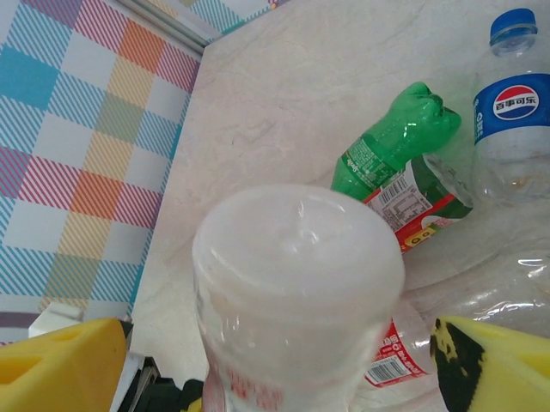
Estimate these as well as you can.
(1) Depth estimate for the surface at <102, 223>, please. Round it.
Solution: 72 cm
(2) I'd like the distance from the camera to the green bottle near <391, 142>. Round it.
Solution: 30 cm
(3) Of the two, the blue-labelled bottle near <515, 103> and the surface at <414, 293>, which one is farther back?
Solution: the surface at <414, 293>
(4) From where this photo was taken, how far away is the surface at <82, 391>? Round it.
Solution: 7 cm
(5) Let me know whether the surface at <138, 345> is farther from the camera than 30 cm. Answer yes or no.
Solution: yes
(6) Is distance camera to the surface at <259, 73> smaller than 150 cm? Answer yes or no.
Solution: yes
